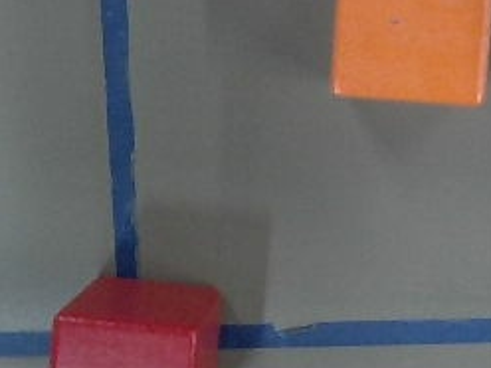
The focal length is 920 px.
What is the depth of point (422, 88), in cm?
29.2
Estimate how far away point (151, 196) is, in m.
0.349
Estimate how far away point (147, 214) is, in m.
0.350
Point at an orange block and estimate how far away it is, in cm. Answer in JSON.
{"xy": [412, 4], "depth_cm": 29.0}
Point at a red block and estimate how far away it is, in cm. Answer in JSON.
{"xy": [135, 341], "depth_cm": 30.4}
